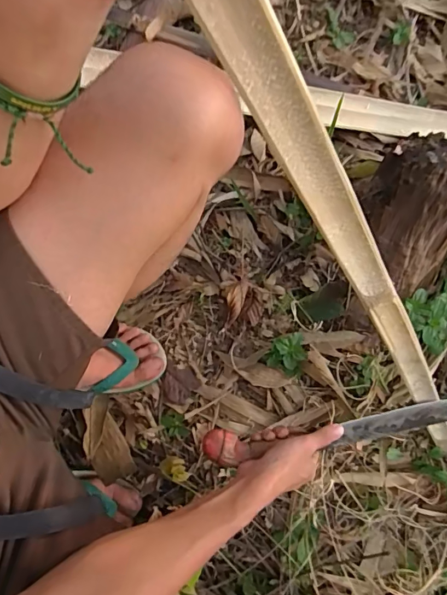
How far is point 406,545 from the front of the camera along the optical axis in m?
0.616

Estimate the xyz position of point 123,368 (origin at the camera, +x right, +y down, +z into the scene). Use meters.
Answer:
(-0.149, 0.113, 0.652)

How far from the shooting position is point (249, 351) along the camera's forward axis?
27.06 inches

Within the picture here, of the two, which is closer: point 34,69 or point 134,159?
point 34,69

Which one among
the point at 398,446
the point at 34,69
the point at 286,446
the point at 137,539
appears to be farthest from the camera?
the point at 398,446

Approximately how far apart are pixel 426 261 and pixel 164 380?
0.444 m

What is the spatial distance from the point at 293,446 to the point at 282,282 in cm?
30.6

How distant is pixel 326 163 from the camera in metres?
0.284

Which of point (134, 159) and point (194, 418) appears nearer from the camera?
point (134, 159)

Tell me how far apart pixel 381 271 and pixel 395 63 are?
695mm

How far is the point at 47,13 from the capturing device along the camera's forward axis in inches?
8.02

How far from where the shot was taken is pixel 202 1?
0.217 meters

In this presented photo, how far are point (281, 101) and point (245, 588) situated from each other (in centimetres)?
61.6

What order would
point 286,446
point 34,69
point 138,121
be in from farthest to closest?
point 286,446 → point 138,121 → point 34,69

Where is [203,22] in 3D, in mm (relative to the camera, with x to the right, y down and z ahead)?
(-9, -130, 223)

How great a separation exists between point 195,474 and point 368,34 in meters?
0.883

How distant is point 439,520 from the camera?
2.077 ft

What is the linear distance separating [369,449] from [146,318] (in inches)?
16.34

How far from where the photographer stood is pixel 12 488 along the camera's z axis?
395mm

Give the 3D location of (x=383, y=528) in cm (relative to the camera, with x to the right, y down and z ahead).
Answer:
(25.1, 36.4, 63.2)

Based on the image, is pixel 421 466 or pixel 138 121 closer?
pixel 138 121

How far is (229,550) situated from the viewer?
1.989 feet

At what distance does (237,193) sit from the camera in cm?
75.9
